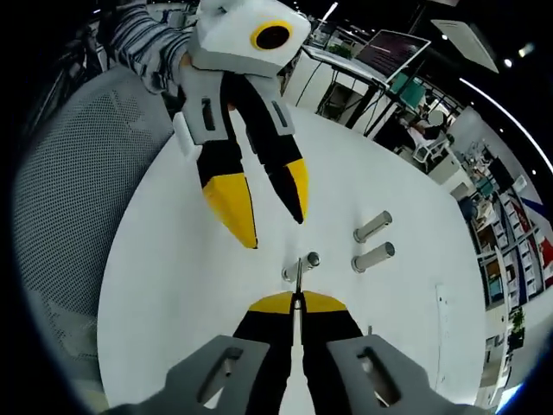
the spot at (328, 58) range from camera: 34.4cm.
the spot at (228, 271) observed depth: 17.7cm.
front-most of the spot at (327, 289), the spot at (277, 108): The spot at (277, 108).
